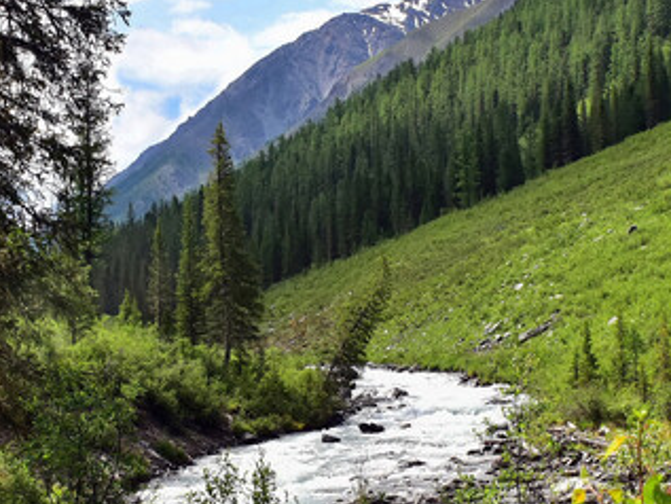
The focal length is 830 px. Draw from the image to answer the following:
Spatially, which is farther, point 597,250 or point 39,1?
point 597,250

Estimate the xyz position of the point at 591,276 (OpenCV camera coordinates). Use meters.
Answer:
(14.49, 1.39, 45.34)

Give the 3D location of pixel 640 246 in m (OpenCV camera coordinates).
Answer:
(17.57, -0.28, 46.14)

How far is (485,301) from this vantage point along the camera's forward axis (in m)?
54.2

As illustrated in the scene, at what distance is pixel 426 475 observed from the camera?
891 inches

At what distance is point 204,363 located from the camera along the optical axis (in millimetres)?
36134

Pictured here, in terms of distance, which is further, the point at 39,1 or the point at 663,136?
the point at 663,136

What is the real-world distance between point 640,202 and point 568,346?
65.4 feet

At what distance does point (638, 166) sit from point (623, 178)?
2.78m

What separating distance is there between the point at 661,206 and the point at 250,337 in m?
26.9

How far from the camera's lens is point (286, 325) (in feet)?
254

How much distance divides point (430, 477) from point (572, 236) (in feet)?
118

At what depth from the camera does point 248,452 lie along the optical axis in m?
30.6

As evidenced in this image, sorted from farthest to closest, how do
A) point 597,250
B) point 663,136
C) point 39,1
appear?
point 663,136
point 597,250
point 39,1

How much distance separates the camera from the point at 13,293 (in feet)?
48.1

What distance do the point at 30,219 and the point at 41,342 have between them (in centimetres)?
1407

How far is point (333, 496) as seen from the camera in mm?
21124

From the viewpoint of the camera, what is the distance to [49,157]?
48.4 feet

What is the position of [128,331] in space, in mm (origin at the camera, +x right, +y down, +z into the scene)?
(-8653, 3404, 35603)

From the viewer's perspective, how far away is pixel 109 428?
1178 cm

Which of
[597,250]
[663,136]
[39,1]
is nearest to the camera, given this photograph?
[39,1]

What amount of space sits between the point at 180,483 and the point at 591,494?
23.8 metres
